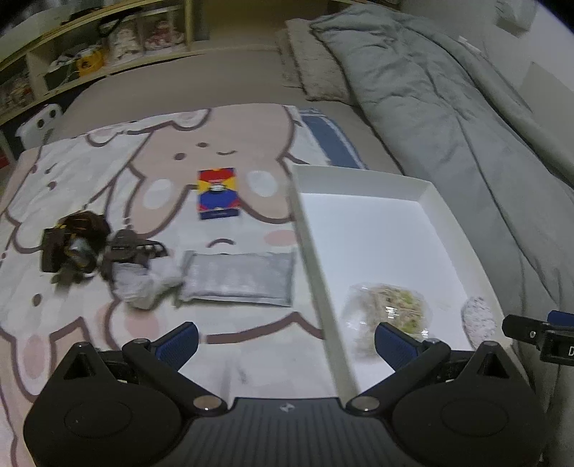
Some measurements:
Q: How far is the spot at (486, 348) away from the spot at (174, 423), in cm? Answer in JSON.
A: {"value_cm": 10.2}
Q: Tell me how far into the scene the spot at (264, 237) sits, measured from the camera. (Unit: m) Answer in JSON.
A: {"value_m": 0.362}
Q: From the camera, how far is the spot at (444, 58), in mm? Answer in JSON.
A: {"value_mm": 495}
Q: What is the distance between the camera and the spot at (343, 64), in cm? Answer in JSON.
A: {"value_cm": 57.2}
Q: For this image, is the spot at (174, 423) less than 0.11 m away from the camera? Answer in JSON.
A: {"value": true}
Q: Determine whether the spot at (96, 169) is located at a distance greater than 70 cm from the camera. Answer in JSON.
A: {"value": false}
